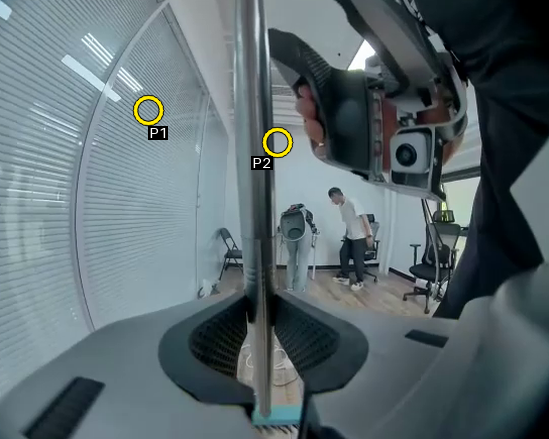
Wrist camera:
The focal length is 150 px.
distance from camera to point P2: 2827 millimetres
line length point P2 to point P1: 2563 millimetres
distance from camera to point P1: 550 millimetres
